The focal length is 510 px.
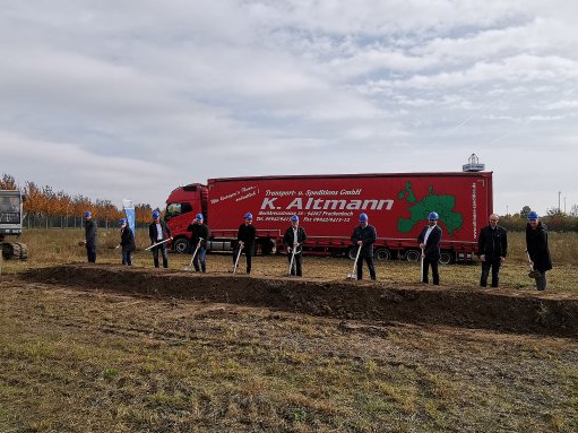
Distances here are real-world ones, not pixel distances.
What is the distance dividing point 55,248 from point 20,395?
21.8 meters

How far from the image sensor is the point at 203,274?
1210cm

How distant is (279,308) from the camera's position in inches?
393

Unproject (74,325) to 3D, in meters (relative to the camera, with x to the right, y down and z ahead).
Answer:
(-3.38, 1.71, 8.19)

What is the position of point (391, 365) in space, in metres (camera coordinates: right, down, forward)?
(1.20, 1.74, 5.98)

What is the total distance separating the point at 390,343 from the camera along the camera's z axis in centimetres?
723

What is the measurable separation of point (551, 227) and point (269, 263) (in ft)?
126

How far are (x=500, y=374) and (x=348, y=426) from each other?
2384 mm

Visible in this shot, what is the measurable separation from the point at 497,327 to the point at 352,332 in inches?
93.4

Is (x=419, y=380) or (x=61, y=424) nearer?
(x=61, y=424)

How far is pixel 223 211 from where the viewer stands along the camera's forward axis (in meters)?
22.7

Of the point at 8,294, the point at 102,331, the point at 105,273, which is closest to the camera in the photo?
the point at 102,331

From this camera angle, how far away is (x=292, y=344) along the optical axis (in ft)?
23.1

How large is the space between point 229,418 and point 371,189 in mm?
16313

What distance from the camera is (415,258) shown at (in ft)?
67.0

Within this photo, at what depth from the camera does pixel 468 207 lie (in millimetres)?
18444

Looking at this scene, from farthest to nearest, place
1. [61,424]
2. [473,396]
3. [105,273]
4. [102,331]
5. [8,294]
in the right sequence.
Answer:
[105,273] → [8,294] → [102,331] → [473,396] → [61,424]

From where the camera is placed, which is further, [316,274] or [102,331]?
[316,274]

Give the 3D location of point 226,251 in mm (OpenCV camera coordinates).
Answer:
(-2733, 1556, 22727)

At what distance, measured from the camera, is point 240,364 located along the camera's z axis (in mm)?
5927

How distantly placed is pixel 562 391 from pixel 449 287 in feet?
14.6

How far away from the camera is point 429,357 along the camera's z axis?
6384 millimetres

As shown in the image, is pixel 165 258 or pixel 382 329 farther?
pixel 165 258
